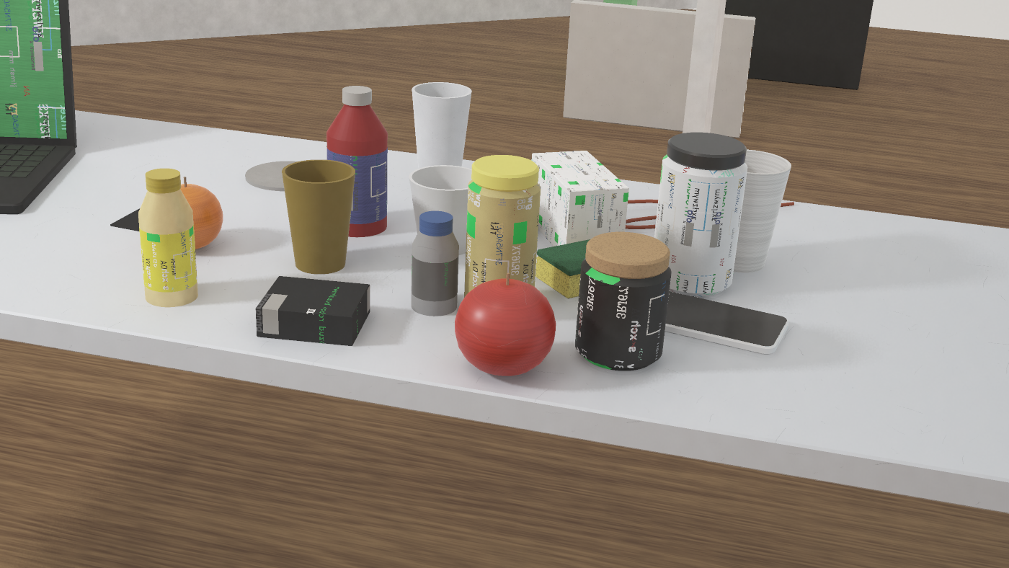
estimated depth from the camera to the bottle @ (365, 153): 4.0 feet
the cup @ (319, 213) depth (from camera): 3.7 feet
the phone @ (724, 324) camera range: 3.6 feet
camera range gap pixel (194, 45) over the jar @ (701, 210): 11.1 feet
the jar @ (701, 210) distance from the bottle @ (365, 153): 1.1 feet
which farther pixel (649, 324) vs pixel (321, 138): pixel (321, 138)
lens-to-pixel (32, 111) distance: 4.7 feet
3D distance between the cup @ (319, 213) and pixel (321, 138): 8.1 feet
